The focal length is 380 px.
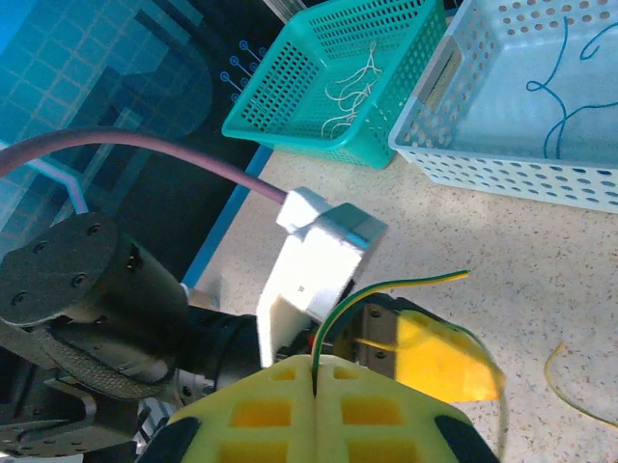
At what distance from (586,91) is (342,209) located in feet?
1.123

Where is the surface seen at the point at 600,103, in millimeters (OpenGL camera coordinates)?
(265, 121, -342)

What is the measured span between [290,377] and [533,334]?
28.8cm

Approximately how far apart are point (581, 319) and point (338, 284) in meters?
0.239

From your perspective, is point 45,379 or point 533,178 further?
point 533,178

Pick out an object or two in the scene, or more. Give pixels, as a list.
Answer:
- yellow-green cable (386, 285)

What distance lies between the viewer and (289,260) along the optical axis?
0.154 m

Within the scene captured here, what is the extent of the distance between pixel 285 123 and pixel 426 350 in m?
0.588

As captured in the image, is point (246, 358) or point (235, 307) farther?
point (235, 307)

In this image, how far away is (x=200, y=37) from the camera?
0.678 meters

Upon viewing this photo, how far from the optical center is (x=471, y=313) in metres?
0.339

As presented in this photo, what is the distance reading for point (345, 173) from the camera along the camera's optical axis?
548 millimetres

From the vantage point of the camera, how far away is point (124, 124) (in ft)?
2.099

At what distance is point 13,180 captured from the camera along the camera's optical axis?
0.570 metres

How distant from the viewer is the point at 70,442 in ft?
0.646

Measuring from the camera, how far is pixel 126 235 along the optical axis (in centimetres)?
16.6

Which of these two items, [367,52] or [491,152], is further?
[367,52]

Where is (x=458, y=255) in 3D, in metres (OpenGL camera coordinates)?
(0.146, -0.020, -0.373)
